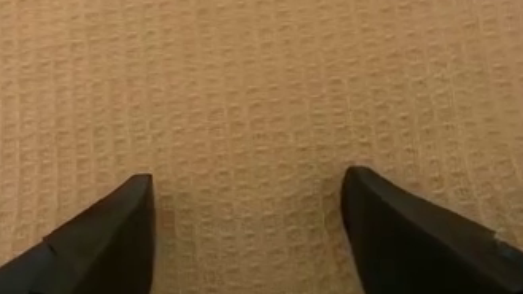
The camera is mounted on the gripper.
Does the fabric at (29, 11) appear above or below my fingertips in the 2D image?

Above.

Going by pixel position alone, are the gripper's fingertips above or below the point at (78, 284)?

Above.

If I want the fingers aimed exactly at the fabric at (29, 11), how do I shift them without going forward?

Left 5.5 centimeters; up 3.6 centimeters.

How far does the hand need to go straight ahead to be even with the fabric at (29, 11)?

3.4 centimeters.

